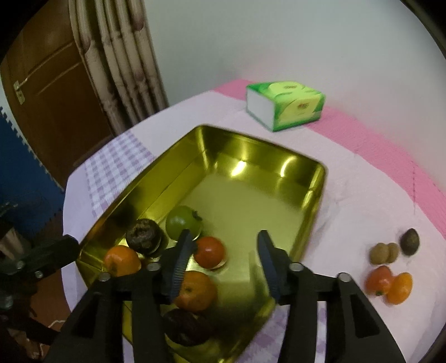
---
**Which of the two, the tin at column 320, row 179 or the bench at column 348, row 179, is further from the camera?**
the bench

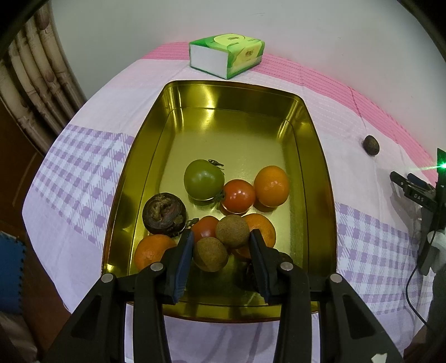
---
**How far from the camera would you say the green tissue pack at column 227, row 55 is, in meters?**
0.219m

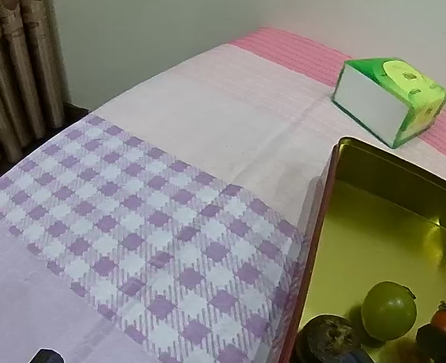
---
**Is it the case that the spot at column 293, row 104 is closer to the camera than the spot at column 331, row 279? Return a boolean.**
false

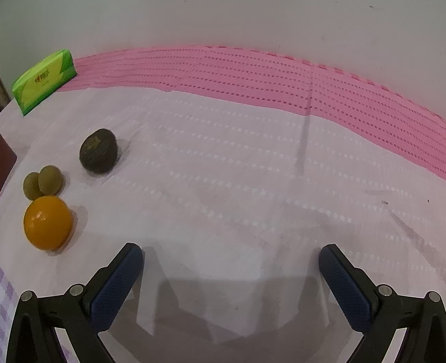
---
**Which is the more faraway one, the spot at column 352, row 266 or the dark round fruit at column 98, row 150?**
the dark round fruit at column 98, row 150

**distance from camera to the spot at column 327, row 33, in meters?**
0.210m

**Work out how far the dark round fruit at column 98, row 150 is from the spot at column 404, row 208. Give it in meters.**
0.242m

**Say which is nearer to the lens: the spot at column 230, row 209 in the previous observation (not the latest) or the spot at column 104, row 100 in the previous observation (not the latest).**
the spot at column 230, row 209 in the previous observation (not the latest)

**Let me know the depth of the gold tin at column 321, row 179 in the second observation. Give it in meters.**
0.143m

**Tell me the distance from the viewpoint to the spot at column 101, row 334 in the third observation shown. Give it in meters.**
0.175m

